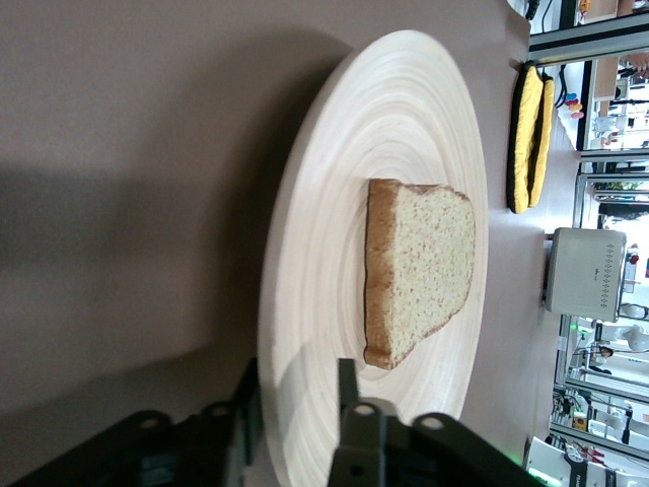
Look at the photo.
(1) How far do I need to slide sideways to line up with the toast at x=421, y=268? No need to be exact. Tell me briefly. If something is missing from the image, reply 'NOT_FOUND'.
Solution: Just about 7 cm right.
